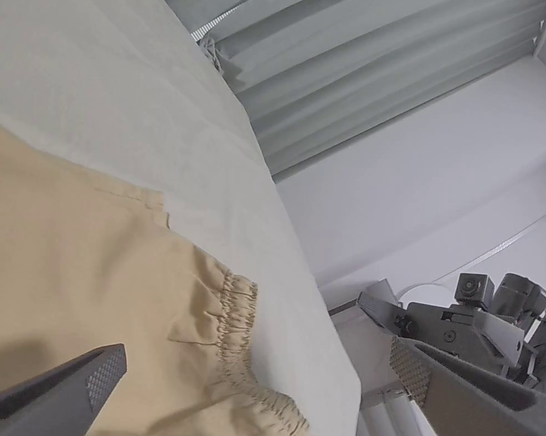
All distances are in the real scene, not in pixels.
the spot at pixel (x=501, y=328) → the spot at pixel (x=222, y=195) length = 418 mm
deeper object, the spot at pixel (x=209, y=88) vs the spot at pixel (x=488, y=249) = The spot at pixel (x=488, y=249)
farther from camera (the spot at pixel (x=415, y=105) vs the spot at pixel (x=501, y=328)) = The spot at pixel (x=415, y=105)
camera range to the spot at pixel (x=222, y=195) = 480 mm
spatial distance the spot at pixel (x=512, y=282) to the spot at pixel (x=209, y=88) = 883 mm
